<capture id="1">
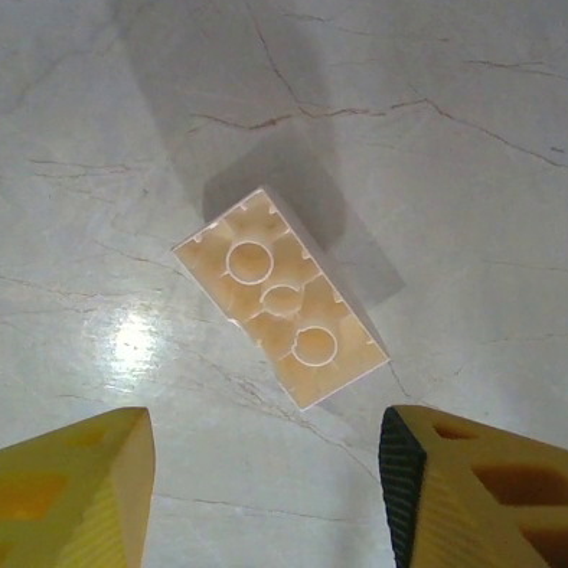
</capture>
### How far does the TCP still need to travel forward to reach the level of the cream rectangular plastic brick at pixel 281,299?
6.9 centimeters.

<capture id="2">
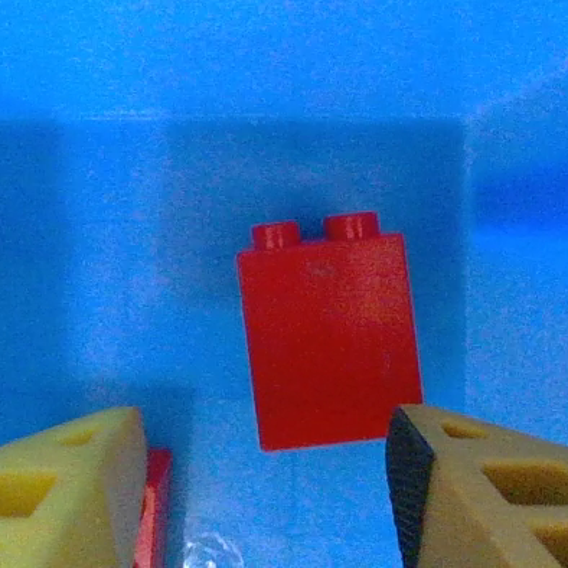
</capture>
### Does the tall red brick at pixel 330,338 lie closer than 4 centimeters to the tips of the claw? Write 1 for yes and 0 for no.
1

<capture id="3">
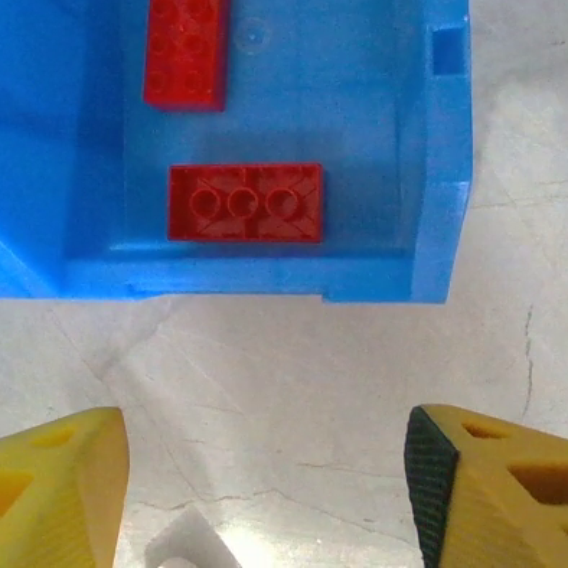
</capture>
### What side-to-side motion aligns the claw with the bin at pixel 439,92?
Right: 4.1 centimeters.

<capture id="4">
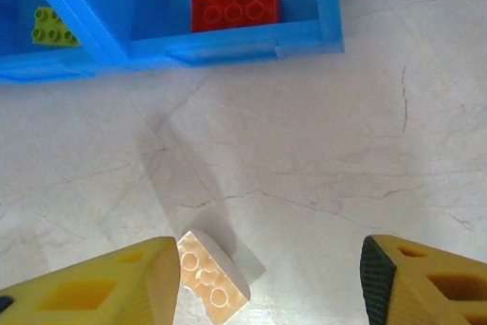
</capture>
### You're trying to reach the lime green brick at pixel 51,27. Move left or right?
Left.

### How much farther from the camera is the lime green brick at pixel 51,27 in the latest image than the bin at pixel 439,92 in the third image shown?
17.1 centimeters.

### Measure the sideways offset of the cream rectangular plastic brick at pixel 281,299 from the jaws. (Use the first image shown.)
Right: 0.5 centimeters.

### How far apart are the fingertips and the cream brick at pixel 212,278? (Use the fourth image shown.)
19.1 centimeters.

